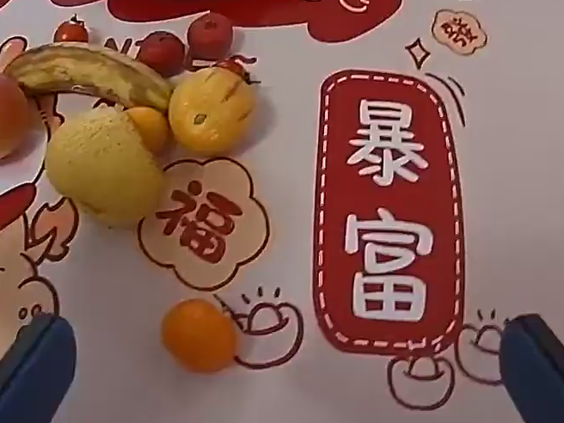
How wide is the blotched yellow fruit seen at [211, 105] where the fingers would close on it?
4.9 cm.
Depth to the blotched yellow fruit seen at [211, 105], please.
30.5 cm.
